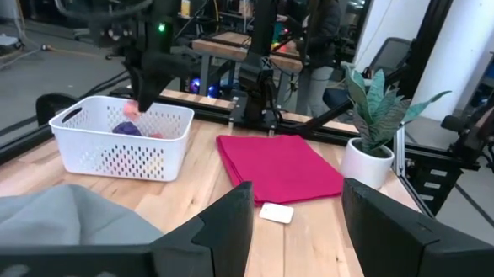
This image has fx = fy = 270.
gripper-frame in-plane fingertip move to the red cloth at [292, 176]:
2.8 centimetres to the right and 18.7 centimetres down
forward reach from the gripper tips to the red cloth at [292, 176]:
38.7 centimetres
